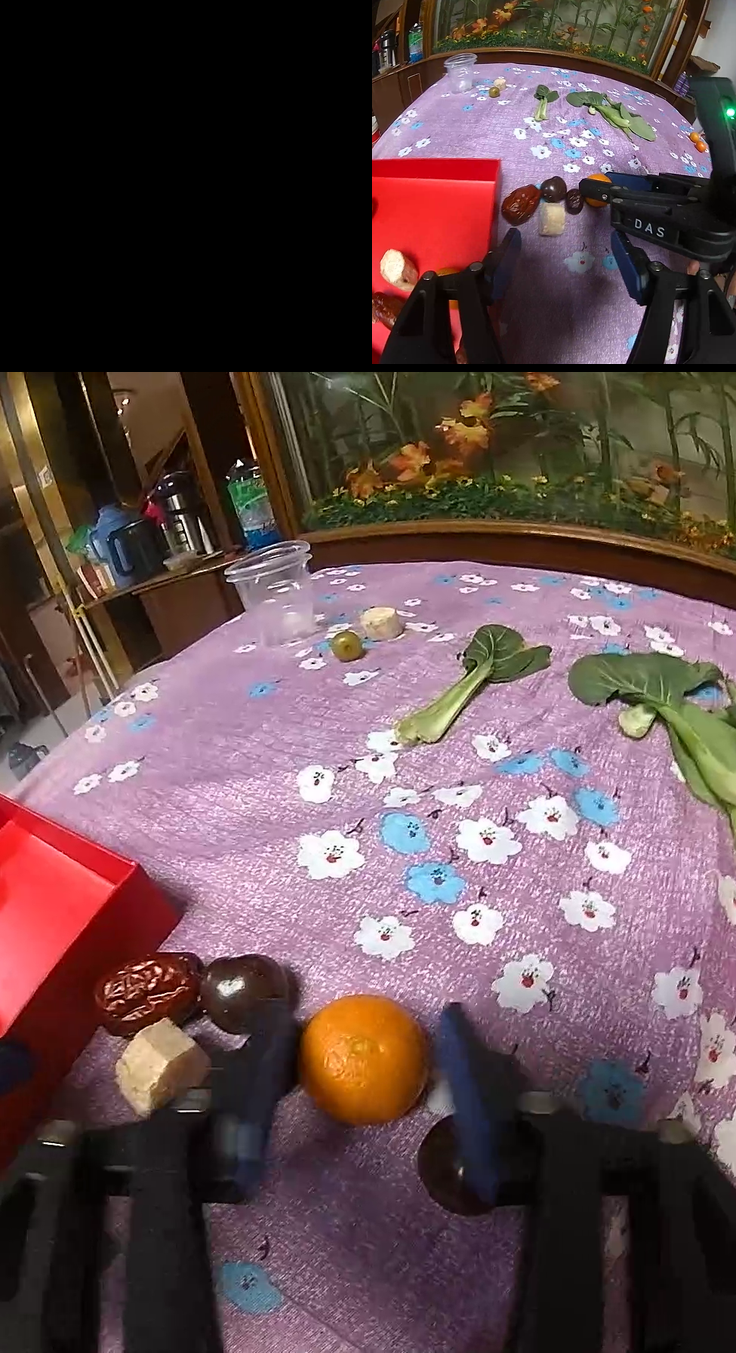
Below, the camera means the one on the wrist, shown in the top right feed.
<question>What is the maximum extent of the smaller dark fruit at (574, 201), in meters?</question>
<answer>approx. 0.027 m</answer>
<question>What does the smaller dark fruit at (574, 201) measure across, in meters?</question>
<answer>approx. 0.019 m</answer>
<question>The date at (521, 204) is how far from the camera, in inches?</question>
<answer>approx. 6.0 in</answer>
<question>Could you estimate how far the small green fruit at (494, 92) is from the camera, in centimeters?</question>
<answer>approx. 30.1 cm</answer>
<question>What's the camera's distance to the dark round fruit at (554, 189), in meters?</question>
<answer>approx. 0.173 m</answer>
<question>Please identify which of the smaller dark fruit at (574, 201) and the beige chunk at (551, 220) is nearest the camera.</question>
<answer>the beige chunk</answer>
